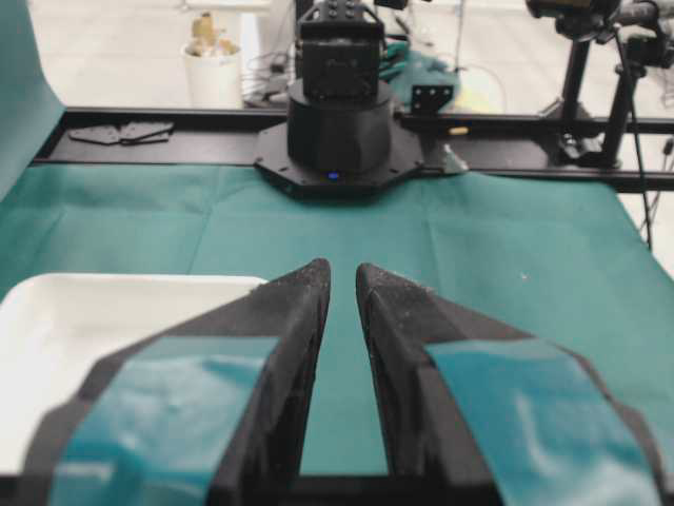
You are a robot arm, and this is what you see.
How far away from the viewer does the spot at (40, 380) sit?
20.5 inches.
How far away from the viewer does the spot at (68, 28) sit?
153.5 inches.
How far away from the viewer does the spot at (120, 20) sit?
160.7 inches.
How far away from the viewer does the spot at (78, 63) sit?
132.3 inches.
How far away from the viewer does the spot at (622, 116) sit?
33.7 inches.
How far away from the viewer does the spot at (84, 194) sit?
31.0 inches.
